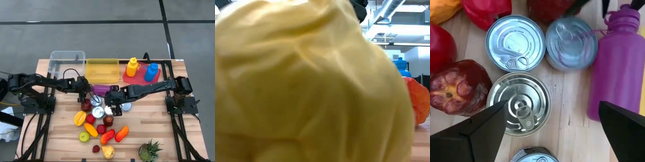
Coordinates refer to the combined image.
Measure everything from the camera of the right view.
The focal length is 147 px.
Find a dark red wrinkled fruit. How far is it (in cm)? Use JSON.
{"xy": [457, 88], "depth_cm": 14.6}
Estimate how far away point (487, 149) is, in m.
0.074
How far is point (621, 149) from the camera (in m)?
0.082
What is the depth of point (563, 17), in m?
0.232
